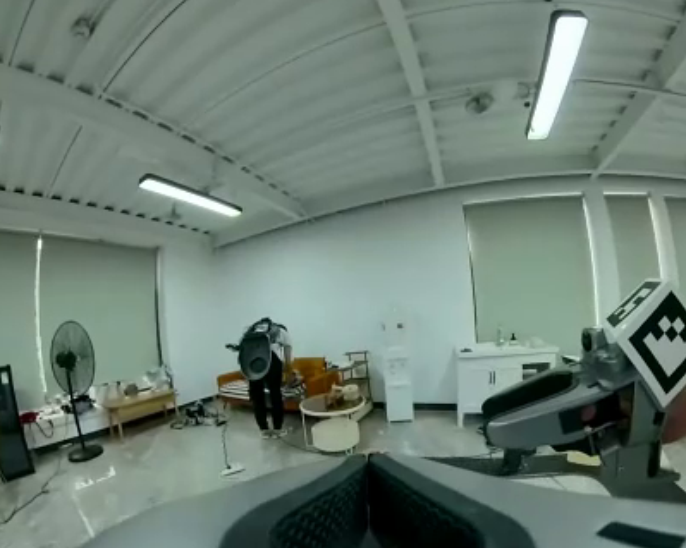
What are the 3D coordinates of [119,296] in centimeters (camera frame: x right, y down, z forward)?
(-308.9, 15.9, 301.3)

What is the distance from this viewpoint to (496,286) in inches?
111.08

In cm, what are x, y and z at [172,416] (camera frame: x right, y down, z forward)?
(-241.6, 185.2, 288.6)

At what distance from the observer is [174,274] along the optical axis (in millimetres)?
3731

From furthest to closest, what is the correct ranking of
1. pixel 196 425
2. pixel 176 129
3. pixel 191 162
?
pixel 196 425
pixel 191 162
pixel 176 129

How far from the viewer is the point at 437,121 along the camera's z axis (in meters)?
2.162

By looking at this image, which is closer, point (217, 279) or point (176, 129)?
point (176, 129)

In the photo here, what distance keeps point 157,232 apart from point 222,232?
1.070m

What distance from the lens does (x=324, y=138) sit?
2368mm

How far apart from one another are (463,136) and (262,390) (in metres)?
3.165

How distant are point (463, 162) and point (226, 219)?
10.951ft

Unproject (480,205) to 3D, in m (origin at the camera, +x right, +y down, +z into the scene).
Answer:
(1.677, -0.911, 3.023)

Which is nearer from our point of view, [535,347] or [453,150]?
[535,347]

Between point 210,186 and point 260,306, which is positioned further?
point 260,306

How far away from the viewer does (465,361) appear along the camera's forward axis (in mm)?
2266

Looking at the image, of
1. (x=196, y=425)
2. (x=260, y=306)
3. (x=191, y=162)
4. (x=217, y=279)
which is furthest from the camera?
(x=217, y=279)

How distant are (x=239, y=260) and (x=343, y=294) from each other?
6.407 ft

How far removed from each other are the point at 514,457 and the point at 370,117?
2459mm

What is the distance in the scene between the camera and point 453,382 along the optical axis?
2.782 meters

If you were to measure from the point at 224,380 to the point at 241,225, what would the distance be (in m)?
2.434

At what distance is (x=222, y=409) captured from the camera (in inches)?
127.20

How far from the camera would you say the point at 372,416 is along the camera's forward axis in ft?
8.992

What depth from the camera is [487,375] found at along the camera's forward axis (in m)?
2.167
